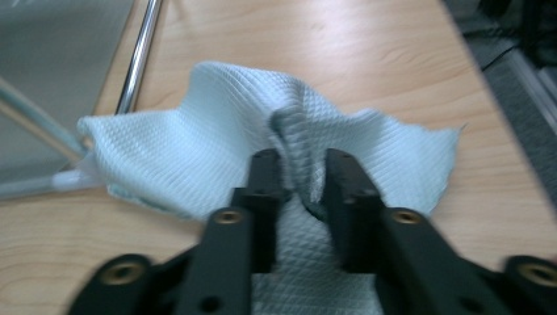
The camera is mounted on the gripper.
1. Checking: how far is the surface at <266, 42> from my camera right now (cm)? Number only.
21.6
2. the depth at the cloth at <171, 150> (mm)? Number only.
148
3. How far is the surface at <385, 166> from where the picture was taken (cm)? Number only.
11.8
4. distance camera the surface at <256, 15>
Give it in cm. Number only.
23.9
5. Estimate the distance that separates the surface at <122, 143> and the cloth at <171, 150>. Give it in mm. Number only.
23
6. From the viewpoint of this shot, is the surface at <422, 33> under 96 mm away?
No
